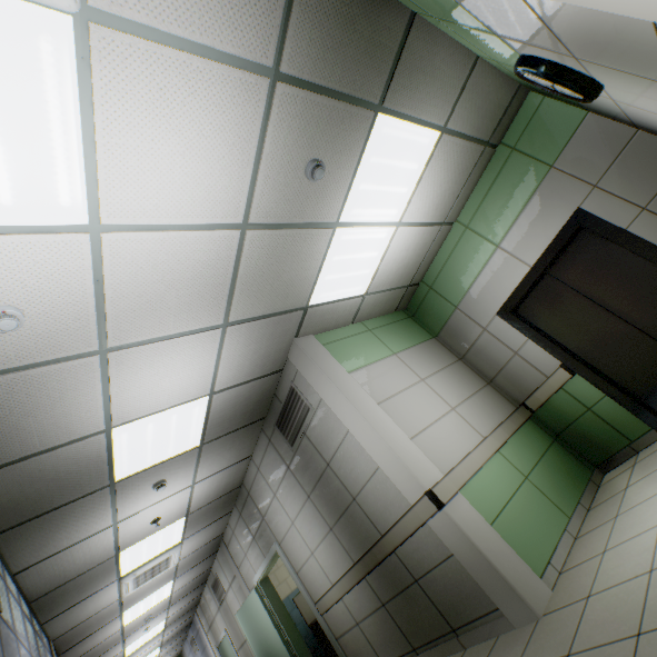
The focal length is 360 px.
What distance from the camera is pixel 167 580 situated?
7115 mm

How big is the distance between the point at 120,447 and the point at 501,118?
17.6 ft

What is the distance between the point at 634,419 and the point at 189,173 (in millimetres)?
4961

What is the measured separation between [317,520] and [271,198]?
13.4 feet

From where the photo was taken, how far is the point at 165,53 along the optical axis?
1779mm

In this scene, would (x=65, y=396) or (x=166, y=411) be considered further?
(x=166, y=411)

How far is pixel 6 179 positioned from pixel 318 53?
6.15 ft

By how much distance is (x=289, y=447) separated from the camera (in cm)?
484

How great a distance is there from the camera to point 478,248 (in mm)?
4769

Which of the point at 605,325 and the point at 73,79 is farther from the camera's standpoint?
the point at 605,325

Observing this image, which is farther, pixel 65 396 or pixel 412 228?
pixel 412 228

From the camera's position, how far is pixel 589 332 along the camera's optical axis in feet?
13.6

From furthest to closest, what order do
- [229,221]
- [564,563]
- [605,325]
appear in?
[605,325]
[564,563]
[229,221]

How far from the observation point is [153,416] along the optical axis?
352cm

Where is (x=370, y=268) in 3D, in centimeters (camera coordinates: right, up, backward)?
(51, 72, -431)

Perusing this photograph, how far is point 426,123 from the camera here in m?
3.32

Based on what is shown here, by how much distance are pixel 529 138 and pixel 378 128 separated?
227 cm

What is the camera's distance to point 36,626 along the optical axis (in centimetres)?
453

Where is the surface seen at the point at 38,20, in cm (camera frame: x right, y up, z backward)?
(-118, 125, -145)

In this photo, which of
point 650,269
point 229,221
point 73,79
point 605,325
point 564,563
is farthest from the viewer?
point 605,325

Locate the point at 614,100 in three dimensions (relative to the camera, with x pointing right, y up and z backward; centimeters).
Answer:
(205, 164, -259)

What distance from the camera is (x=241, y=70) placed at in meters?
2.04

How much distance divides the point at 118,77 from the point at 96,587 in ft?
21.7
